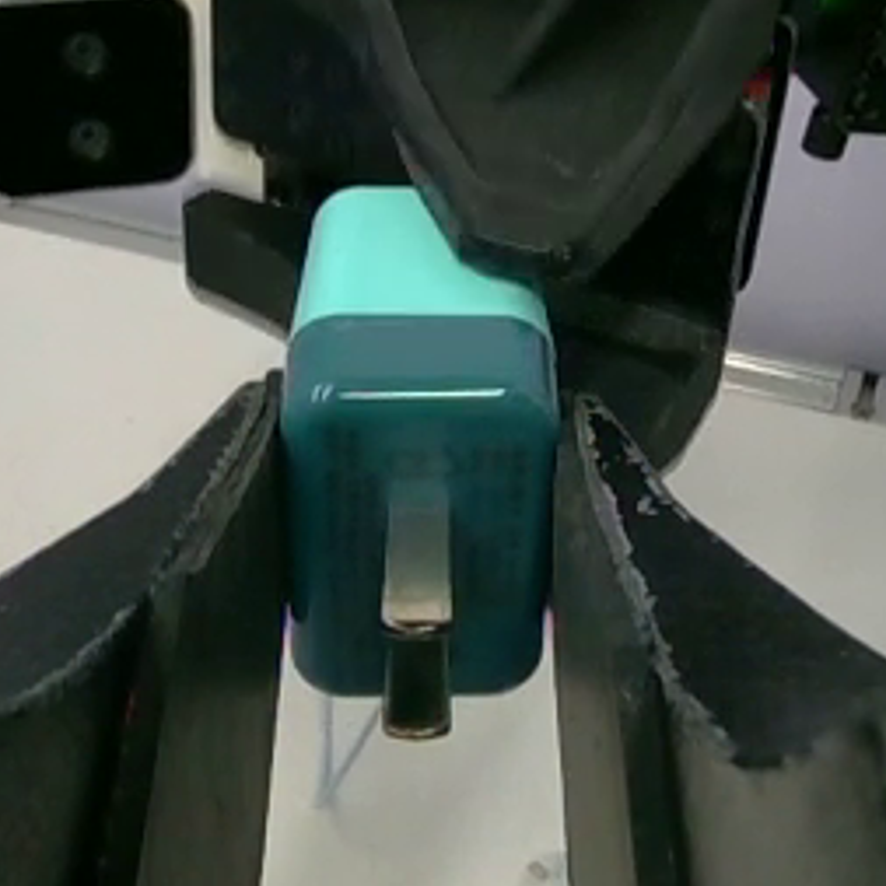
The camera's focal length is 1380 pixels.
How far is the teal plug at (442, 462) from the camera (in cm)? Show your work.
Real span ≈ 2.5 cm
Edge pixels: (288, 462), (555, 462)
Span in the image = 555 - 288 = 267 px
Depth = focal length · real span / span in the image = 1380 · 2.5 / 267 = 12.9 cm
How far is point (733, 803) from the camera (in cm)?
3.2
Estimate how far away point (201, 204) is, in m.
0.25
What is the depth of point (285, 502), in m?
0.13
